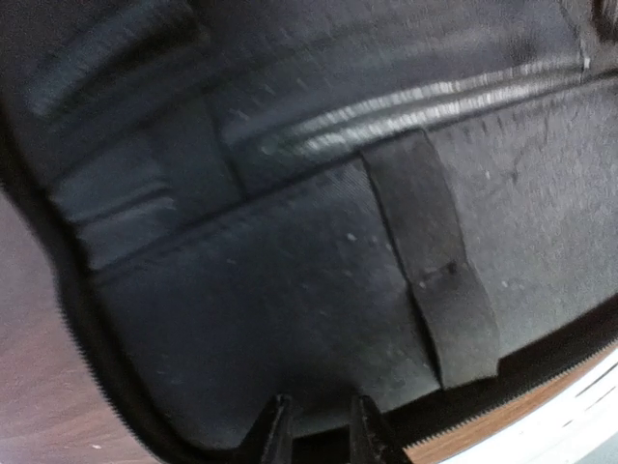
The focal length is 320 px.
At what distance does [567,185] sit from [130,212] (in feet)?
0.462

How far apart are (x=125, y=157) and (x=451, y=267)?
0.102m

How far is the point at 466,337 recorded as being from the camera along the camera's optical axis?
0.324ft

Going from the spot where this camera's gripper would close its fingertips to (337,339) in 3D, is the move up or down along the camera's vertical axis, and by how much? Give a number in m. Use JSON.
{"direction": "up", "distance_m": 0.023}

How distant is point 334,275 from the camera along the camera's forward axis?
92mm

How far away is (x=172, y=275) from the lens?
0.090 m

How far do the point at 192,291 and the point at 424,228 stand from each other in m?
0.070

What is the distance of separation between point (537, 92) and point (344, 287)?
3.42 inches

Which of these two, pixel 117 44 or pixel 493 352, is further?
pixel 493 352

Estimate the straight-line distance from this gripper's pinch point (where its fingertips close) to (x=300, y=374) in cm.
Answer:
1.3

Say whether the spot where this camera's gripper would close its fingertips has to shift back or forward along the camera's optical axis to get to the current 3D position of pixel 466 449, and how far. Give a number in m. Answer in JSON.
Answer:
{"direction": "forward", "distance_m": 0.050}

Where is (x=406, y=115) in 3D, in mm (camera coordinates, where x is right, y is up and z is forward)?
(24, 34, 81)

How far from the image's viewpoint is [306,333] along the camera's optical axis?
96mm

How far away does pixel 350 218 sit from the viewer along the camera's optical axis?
8.8 centimetres

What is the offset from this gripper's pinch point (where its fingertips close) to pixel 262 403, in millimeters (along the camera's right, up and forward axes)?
(-20, -4, 10)

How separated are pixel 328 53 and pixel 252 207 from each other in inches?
1.80

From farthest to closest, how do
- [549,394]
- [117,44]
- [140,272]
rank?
[549,394] → [140,272] → [117,44]

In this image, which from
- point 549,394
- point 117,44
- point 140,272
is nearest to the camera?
point 117,44

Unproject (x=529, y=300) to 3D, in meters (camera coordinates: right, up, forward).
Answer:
(0.075, -0.021, 0.098)

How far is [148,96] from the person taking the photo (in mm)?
75

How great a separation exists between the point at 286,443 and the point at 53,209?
0.107m

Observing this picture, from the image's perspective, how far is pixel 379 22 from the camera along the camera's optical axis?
0.072m

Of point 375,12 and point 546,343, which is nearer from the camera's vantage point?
point 375,12

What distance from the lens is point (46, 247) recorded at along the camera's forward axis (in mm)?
88

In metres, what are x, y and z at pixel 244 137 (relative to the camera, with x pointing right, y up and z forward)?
(-0.019, 0.027, 0.080)

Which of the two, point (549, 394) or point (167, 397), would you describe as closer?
point (167, 397)

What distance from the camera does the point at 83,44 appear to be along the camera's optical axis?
6.5 centimetres
